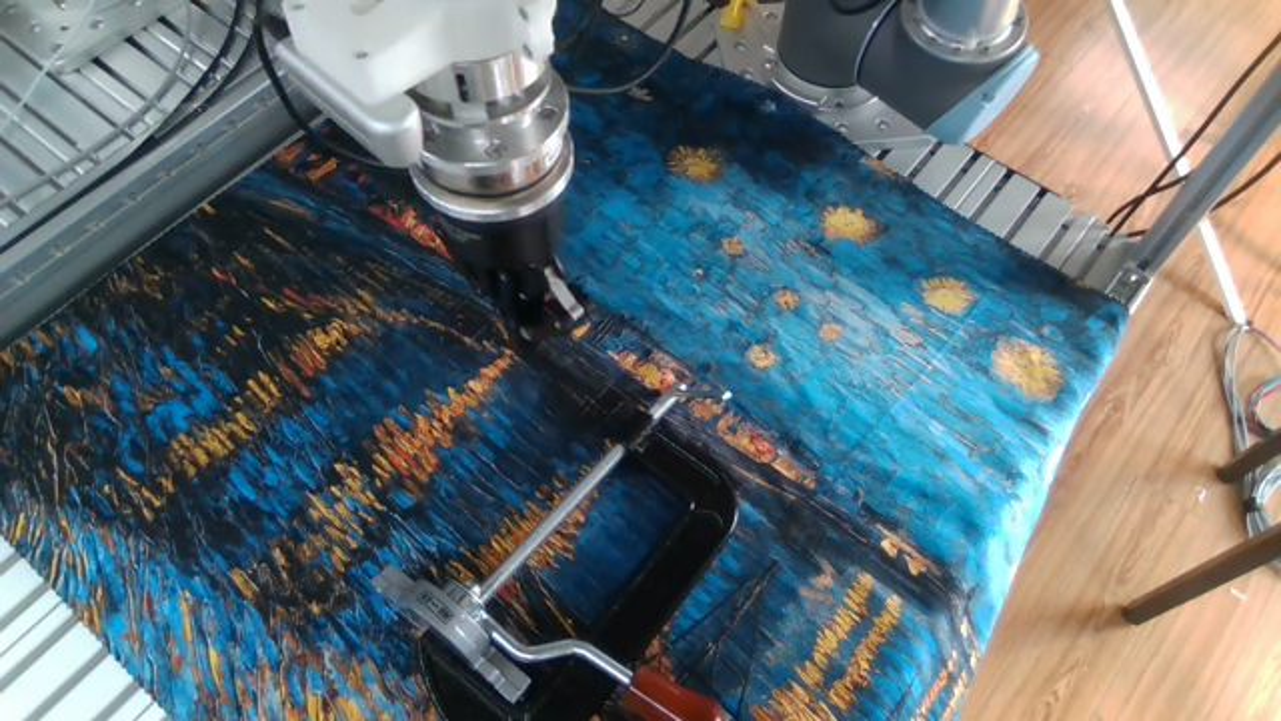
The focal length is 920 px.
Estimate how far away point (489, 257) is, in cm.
52.1
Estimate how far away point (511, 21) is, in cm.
40.7
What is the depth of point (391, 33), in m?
0.415
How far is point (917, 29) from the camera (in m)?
0.843
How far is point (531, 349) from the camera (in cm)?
63.5
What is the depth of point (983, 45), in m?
0.825
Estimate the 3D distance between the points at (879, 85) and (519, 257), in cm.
54.5
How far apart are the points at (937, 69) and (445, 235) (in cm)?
53.9
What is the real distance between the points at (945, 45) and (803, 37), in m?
0.172
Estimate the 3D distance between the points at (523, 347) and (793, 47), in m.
0.527
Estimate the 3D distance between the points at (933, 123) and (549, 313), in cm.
51.9
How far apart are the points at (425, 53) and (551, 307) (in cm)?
19.0
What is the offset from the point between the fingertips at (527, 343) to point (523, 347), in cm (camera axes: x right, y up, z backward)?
-0.1, -0.3, 1.5
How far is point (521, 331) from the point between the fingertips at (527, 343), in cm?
3.0
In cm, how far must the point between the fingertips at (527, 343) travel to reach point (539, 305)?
5.3
